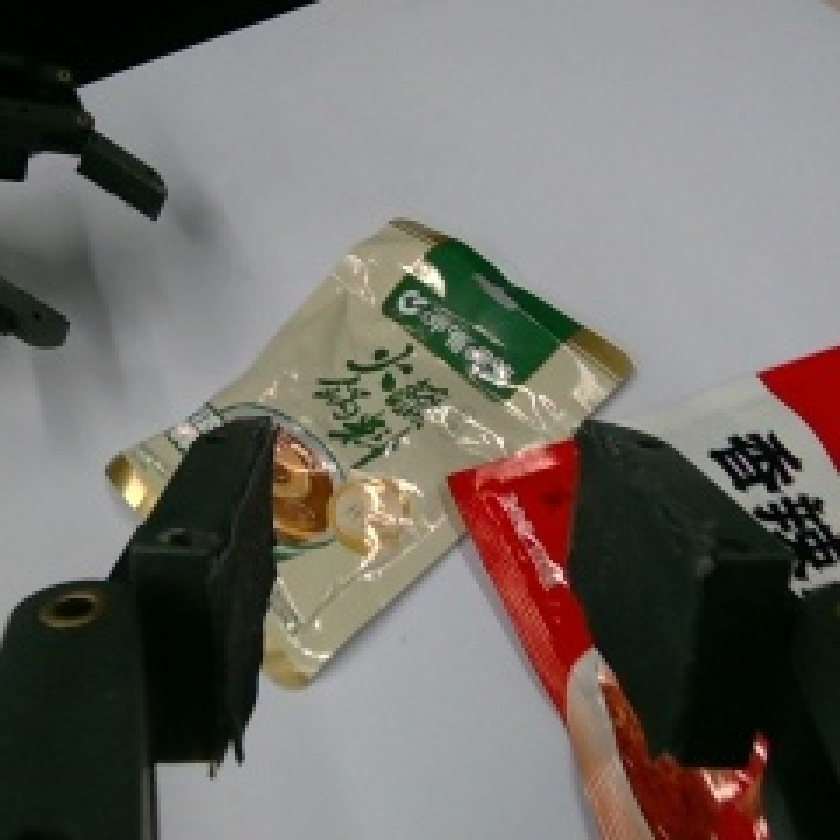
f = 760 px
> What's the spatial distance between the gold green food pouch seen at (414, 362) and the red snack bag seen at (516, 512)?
8.2 cm
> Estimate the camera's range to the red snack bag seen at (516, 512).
26.3 cm
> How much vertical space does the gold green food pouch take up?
1.6 cm
